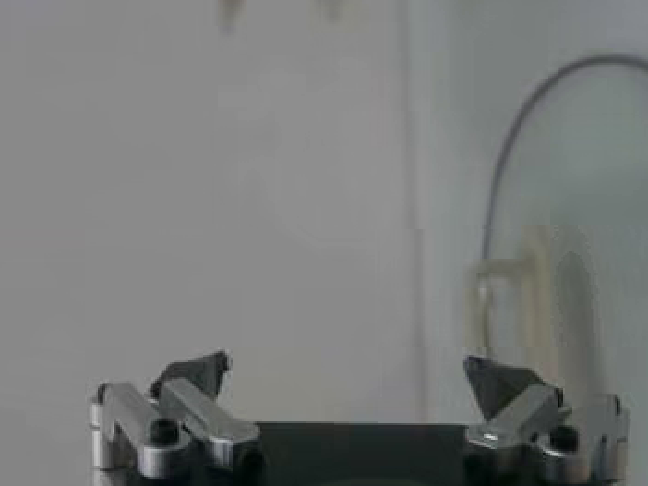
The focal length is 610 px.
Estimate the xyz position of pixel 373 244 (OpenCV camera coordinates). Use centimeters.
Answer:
(5.4, 0.2, 66.0)

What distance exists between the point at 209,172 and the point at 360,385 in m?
0.280

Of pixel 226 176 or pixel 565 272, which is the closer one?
pixel 565 272

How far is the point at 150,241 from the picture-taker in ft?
2.125

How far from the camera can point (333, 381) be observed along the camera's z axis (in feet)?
2.167

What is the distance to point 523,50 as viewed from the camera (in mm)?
380

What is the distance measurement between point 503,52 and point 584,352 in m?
0.204

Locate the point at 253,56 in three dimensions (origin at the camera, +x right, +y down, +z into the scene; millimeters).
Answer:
(-76, -201, 648)

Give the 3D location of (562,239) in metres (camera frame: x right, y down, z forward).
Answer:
(0.140, -0.002, 0.356)

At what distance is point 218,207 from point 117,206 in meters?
0.108

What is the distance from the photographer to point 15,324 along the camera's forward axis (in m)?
0.643

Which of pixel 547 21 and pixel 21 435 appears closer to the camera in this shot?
pixel 547 21

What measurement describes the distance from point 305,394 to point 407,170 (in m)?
0.264

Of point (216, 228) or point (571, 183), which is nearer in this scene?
point (571, 183)

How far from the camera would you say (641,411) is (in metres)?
0.299

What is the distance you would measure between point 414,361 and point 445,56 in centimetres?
32.4

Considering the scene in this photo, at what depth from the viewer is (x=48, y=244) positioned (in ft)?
2.108

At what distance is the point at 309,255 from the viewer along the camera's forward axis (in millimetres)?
656

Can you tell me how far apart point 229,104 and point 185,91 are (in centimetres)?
4.9

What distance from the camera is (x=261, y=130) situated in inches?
25.62

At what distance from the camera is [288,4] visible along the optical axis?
25.51 inches
